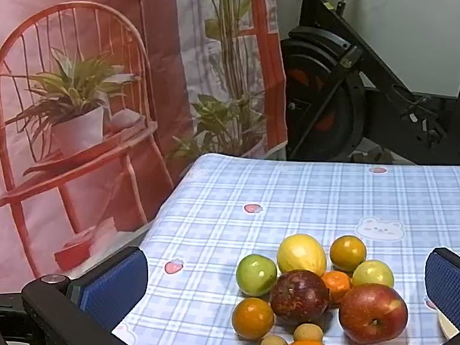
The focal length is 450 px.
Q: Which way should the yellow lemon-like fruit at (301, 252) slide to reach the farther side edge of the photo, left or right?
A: left
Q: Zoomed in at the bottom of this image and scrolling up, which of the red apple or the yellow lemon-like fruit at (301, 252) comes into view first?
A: the red apple
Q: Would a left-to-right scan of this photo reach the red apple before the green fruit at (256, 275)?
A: no
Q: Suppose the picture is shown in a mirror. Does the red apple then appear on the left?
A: yes
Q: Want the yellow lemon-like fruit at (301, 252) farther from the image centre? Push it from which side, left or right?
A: left
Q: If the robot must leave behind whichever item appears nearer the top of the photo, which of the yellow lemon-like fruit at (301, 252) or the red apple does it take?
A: the red apple
